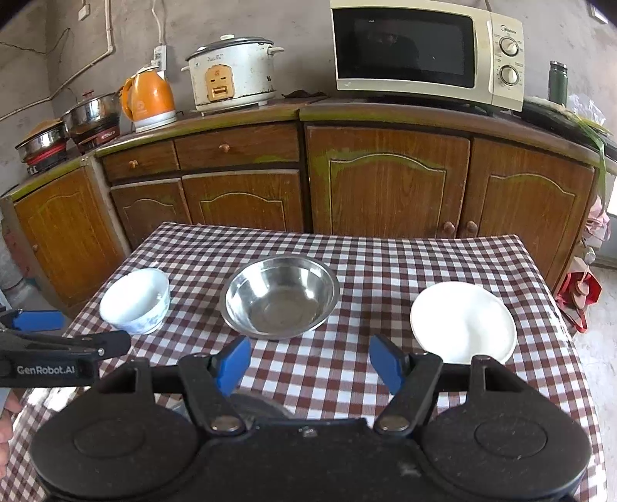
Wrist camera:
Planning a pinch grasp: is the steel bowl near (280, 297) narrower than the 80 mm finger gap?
no
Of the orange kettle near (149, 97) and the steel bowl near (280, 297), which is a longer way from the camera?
the orange kettle
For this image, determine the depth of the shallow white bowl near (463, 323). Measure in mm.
roughly 367 mm
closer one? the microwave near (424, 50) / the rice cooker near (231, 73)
the microwave
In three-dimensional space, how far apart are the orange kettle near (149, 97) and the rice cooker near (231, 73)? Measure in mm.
roughly 345 mm
